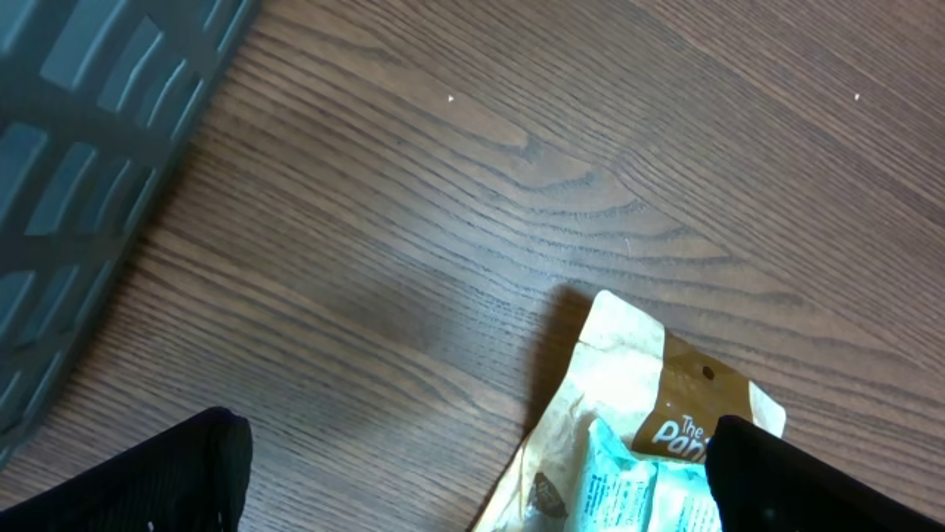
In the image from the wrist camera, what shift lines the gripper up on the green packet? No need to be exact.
3 inches right; 4 inches down
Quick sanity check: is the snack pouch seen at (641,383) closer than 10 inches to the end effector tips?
yes
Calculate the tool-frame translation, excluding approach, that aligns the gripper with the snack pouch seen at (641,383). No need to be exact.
3 inches right; 3 inches down
